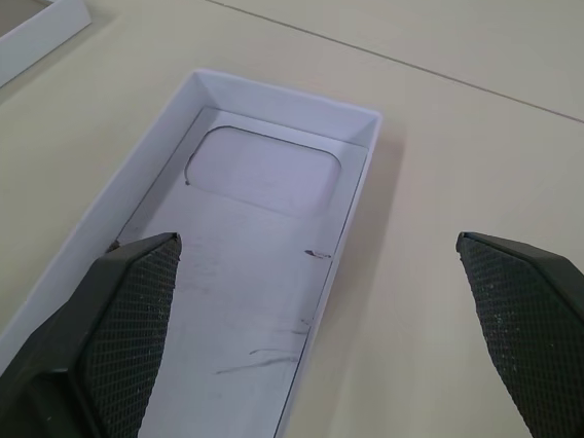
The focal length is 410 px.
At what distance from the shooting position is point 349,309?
6.50 inches

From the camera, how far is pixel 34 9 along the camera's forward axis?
0.288 m

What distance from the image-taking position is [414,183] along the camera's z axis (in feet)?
0.669

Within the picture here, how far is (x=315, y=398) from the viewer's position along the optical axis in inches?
5.83

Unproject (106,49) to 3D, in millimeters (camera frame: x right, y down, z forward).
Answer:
(-123, -112, 265)

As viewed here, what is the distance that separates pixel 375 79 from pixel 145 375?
22.0cm

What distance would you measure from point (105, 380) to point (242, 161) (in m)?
0.160

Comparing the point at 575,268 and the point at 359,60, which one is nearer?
the point at 575,268

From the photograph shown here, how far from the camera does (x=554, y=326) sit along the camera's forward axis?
2.66 inches

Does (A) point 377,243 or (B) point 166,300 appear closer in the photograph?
(B) point 166,300

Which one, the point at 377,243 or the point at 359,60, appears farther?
the point at 359,60

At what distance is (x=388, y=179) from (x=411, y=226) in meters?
0.029

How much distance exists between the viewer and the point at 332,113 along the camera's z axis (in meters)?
0.212

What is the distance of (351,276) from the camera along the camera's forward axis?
0.569 ft

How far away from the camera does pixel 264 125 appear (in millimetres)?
226

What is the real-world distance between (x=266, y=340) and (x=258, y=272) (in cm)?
3.0

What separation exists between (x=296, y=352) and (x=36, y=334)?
4.49 inches

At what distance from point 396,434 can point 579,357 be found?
9.6 cm

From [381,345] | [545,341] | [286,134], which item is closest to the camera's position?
[545,341]

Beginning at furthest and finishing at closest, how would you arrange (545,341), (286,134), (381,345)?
(286,134), (381,345), (545,341)

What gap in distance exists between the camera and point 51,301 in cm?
15.7

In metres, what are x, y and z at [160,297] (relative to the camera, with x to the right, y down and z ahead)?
(-0.028, 0.017, 0.087)

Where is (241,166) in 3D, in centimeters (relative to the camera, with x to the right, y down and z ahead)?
(-2.6, -2.7, 21.0)
